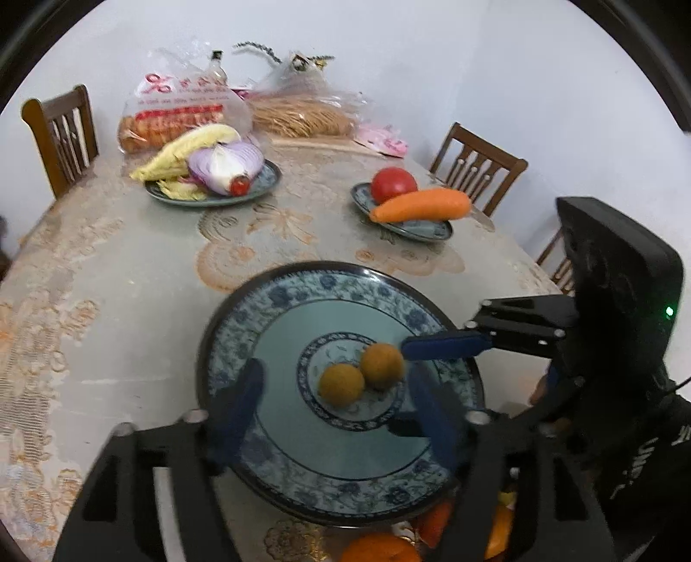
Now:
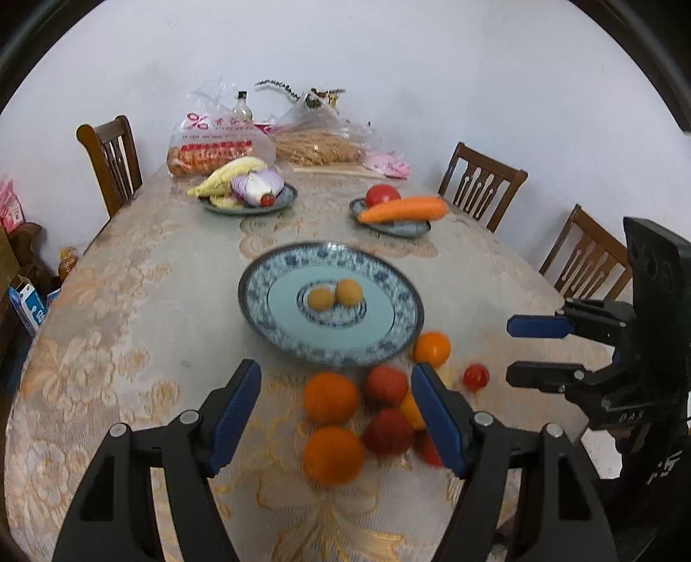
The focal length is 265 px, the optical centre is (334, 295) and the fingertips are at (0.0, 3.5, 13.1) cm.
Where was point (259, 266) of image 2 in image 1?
[228, 318]
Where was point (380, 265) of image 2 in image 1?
[414, 301]
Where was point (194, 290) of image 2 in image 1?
[130, 353]
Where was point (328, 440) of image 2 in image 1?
out of view
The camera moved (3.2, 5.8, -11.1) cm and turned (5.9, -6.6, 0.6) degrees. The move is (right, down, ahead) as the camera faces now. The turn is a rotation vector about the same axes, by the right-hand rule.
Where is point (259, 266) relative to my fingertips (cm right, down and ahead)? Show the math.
In image 1: (228, 318)
Lens distortion: small
Corrected for the turn = (228, 318) rotated by (-5.9, 6.6, -0.6) degrees = (261, 345)
Parallax in y = 345 - 266 = 79 px
Pixels from centre = 345 - 295 = 50 px
Depth = (focal length * move down - pixels from centre * move ahead) / parallax = (265 * 5.8 - 50 * (-11.1)) / 79 = (1537 - (-555)) / 79 = 2092 / 79 = 26.5 cm
Right of the camera ~ -7.7 cm
Down from the camera ~ -3.1 cm
Offset = (right, down, depth) - fingertips = (-7.7, -3.1, 26.5) - (0.0, 3.5, 13.1) = (-7.7, -6.6, 13.4) cm
Between the fingers? no
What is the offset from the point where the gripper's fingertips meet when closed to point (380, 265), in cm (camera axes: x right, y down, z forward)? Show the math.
In image 1: (414, 301)
Lens distortion: small
Corrected for the turn = (414, 301) rotated by (-5.9, 6.6, -0.6) degrees = (450, 328)
Parallax in x = 450 - 380 = 70 px
Pixels from centre = 450 - 334 = 116 px
Depth = (focal length * move right - pixels from centre * move ahead) / parallax = (265 * 3.2 - 116 * (-11.1)) / 70 = (848 - (-1287.6)) / 70 = 2135.6 / 70 = 30.5 cm
Right of the camera ~ 5.5 cm
Down from the camera ~ -3.5 cm
Offset = (right, down, depth) - fingertips = (5.5, -3.5, 30.5) - (0.0, 3.5, 13.1) = (5.5, -7.0, 17.4) cm
Between the fingers? no
